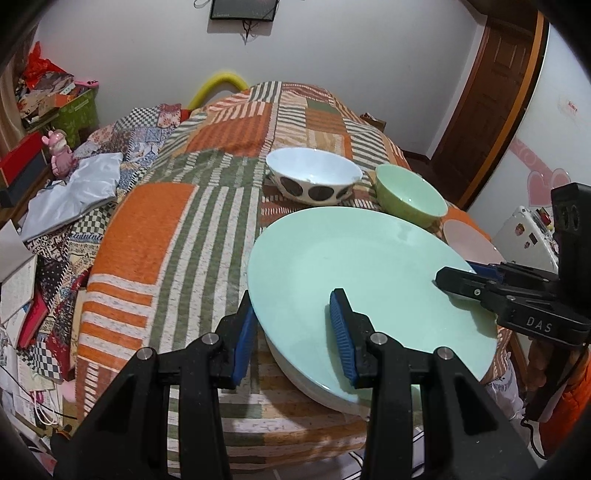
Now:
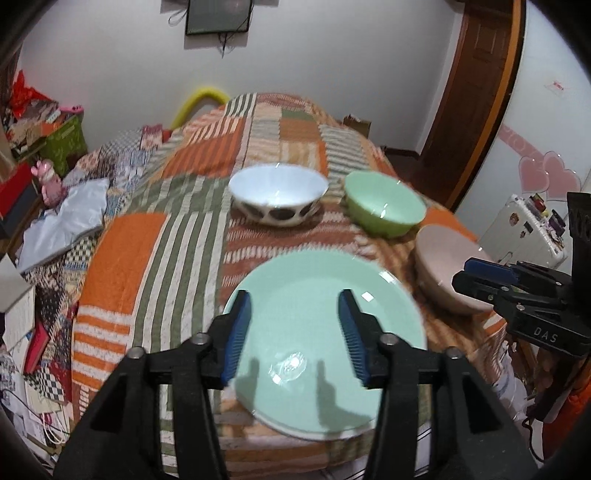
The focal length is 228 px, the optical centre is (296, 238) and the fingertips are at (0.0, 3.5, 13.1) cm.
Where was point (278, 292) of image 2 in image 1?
[312, 271]
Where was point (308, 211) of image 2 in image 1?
[344, 194]
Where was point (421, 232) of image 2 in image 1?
[445, 225]
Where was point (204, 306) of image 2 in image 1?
[240, 277]
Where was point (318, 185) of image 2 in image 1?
[352, 170]
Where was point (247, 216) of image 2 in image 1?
[282, 193]
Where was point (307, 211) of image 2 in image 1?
[343, 194]
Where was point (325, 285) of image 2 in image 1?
[361, 264]
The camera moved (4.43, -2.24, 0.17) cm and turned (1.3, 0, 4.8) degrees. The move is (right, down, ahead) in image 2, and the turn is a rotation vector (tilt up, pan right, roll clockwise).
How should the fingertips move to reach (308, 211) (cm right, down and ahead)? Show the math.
Match in image 1: (344, 194)
Lens distortion: small
Without the rotation = (344, 194) rotated by (-1.3, 0, -4.8) degrees = (340, 195)
Parallax in x = 340 - 308 = 32 px
Pixels from centre = 340 - 296 = 44 px
Depth = (focal length · move right - pixels from centre · move ahead) / parallax = (228 · 4.43 - 44 · 0.17) / 32 = (1010.04 - 7.48) / 32 = 1002.56 / 32 = 31.3 cm
Right of the camera ≈ 1.8 cm
Down from the camera ≈ -3.7 cm
From the fingertips = (right, down, depth) - fingertips = (1.8, -3.7, 31.3) - (0.0, 3.5, 13.1) = (1.8, -7.2, 18.2) cm
Between the fingers? no
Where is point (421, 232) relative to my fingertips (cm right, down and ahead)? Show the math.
Match in image 1: (445, 225)
Lens distortion: too large to triangulate
Depth by eye ≈ 27.2 cm
Right of the camera ≈ 16.8 cm
Down from the camera ≈ -0.8 cm
From the fingertips = (right, down, depth) - fingertips = (16.8, -0.8, 27.2) - (0.0, 3.5, 13.1) = (16.8, -4.3, 14.1) cm
Between the fingers? no
